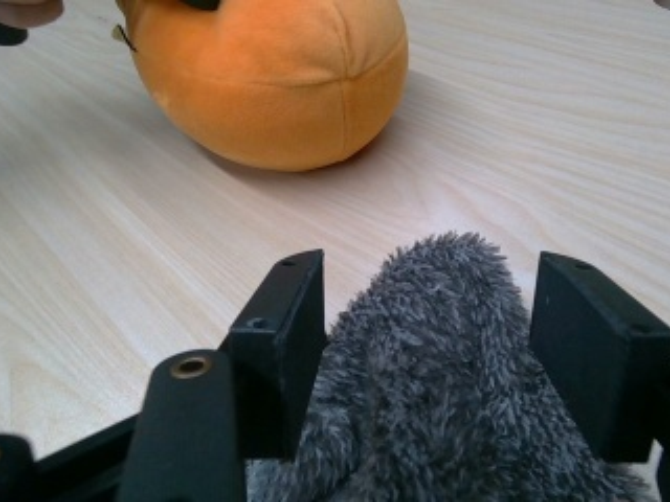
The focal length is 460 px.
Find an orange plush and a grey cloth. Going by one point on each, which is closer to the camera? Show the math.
Orange plush: at (273, 76), depth ~ 18.4 cm
Grey cloth: at (449, 388), depth ~ 11.9 cm
Comparison: 11.9 < 18.4
Closer: grey cloth
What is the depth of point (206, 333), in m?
0.187
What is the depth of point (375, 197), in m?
0.227
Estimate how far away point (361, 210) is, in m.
0.223
